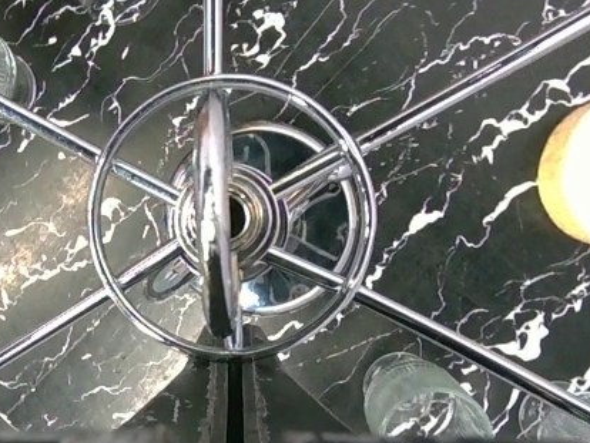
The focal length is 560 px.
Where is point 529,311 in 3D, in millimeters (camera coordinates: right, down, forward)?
(182, 71, 447)

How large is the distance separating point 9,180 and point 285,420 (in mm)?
428

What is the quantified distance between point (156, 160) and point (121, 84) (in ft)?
0.214

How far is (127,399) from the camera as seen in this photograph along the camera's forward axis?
0.439 m

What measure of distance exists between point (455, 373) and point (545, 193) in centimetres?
15.4

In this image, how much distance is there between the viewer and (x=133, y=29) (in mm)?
439

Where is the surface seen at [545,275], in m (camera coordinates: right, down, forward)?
(0.193, 0.043, 0.448)

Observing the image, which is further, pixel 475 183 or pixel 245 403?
pixel 475 183

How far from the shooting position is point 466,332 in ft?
1.464

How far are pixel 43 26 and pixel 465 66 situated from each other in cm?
33.0

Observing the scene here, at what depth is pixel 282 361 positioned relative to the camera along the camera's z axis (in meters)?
0.442

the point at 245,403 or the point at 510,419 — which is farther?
the point at 510,419

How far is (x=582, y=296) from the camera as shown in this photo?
448mm

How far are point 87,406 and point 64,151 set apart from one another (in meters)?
0.210

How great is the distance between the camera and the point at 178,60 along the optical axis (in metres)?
0.440

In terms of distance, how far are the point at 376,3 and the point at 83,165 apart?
26.0 centimetres

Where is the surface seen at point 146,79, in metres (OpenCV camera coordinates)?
(-0.118, -0.112, 0.439)

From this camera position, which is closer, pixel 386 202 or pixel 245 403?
pixel 245 403

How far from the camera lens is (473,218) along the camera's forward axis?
446 millimetres

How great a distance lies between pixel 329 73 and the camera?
17.45 inches

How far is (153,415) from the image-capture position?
83 millimetres
